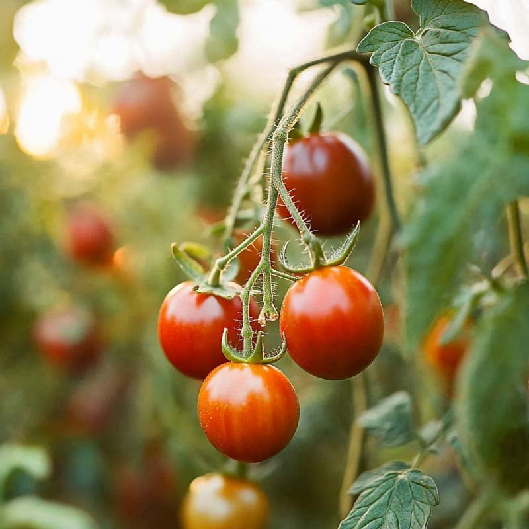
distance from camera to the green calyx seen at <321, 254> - 12 inches
